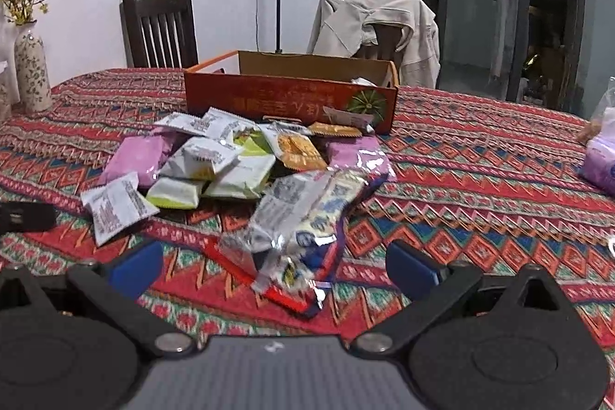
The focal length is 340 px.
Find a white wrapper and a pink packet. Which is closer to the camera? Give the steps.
White wrapper: pixel (116, 205), depth ≈ 26.6 cm
Pink packet: pixel (360, 153), depth ≈ 35.8 cm
Comparison: 26.6 < 35.8
Closer to the camera: white wrapper
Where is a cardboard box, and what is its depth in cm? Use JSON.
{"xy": [250, 85], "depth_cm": 47.6}
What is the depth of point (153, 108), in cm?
54.8
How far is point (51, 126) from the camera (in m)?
0.492
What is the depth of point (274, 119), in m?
0.494
